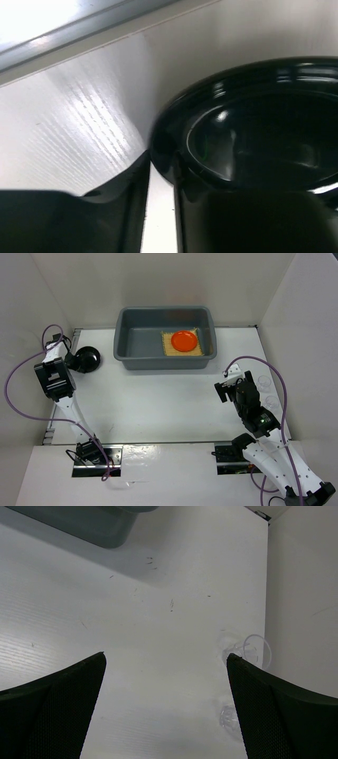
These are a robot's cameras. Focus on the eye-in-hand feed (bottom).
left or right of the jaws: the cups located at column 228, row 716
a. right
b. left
a
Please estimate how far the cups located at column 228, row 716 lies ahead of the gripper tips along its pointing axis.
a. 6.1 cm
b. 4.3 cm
b
